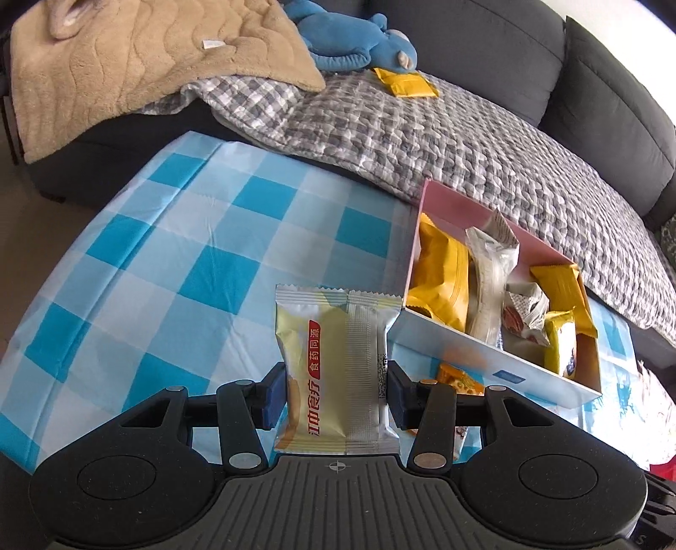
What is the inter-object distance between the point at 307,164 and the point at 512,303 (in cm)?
28.1

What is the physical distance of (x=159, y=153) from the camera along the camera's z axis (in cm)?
31.6

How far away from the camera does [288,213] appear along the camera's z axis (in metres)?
0.314

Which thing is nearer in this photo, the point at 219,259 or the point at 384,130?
the point at 219,259

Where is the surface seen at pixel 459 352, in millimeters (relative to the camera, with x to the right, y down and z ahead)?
(99, 49, 245)

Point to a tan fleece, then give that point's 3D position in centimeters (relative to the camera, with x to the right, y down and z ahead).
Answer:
[148, 55], at (-29.1, -36.2, 31.2)

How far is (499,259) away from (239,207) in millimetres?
266

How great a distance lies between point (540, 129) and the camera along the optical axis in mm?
698

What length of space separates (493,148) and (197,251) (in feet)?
1.492

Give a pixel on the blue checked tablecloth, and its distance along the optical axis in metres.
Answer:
[169, 262], 0.246 metres

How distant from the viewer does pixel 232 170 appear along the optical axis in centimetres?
32.7

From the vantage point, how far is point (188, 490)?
48 mm

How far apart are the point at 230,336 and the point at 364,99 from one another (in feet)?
1.305

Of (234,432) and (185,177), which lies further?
(185,177)

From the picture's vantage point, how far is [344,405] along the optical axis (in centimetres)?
13.4

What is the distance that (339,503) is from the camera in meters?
0.049

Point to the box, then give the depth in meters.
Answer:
[499,360], 0.234 meters

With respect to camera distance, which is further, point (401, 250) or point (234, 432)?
point (401, 250)

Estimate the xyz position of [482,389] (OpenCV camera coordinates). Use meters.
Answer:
(0.127, 0.086, 0.249)

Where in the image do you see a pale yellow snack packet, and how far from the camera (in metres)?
[336, 372], 0.138 metres

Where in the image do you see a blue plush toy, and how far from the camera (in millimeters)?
(351,47), 477 millimeters

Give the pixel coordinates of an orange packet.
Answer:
(459, 379)

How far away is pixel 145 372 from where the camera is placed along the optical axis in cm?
19.4
